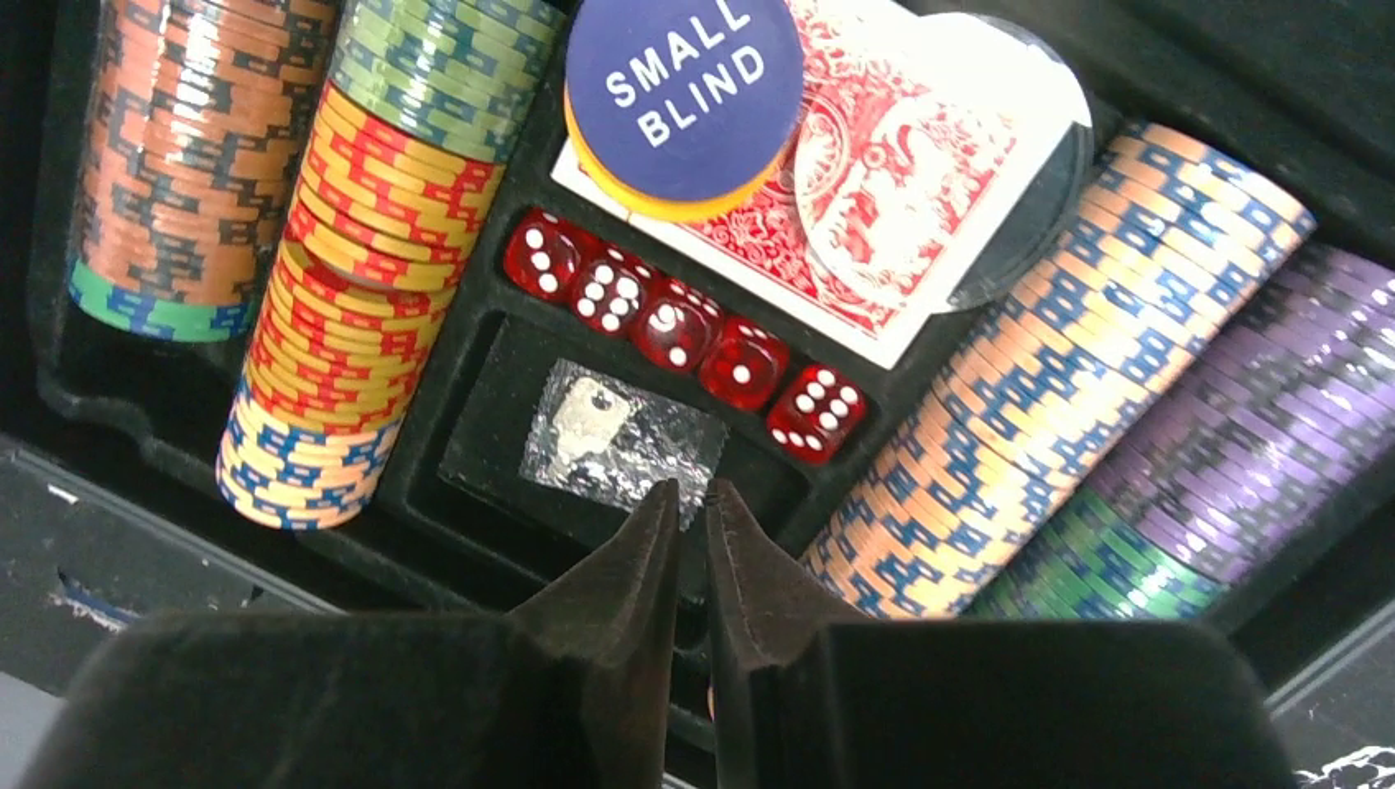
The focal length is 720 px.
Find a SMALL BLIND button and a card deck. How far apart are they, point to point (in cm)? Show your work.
SMALL BLIND button: at (683, 83), depth ≈ 14.1 cm
Card deck: at (856, 181), depth ≈ 14.8 cm
Offset in the image plane ≈ 4.0 cm
Depth offset = 14.8 - 14.1 = 0.7 cm
Total distance = sqrt(offset in the image plane^2 + depth offset^2) = sqrt(4.0^2 + 0.7^2) = 4.1 cm
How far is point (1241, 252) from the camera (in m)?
0.129
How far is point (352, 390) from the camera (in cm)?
16.8
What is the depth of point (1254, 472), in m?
0.146
